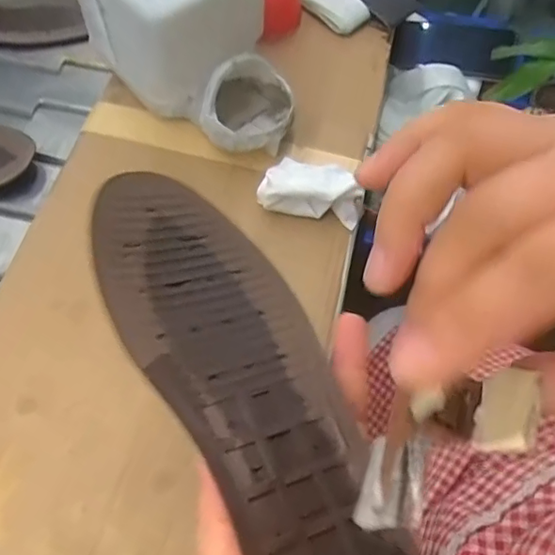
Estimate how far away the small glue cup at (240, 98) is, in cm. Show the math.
Edge pixels: (246, 52), (246, 151)
Physical size ≈ 7.7 cm
Size in the image = 151 - 52 = 99 px
Focal length ≈ 580 px
Distance from the camera = focal length × physical size / size in the image = 580 × 7.7 / 99 = 45.1 cm
